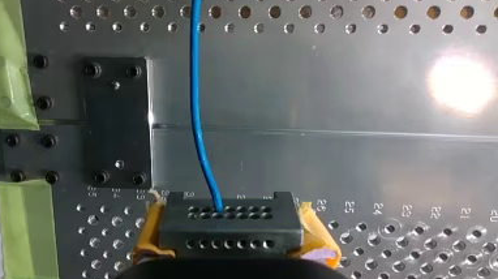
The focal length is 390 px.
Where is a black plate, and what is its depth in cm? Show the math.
Pixel: (116, 124)
Edges: (113, 58), (116, 187)
Apparent size = √((116 − 113)² + (187 − 58)²) = 129 px
Real size ≈ 9.7 cm
Distance = focal length × real size ÷ apparent size = 390 × 9.7 ÷ 129 = 29.3 cm
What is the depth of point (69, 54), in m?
0.289
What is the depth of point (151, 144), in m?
0.296
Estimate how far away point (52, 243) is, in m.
0.332
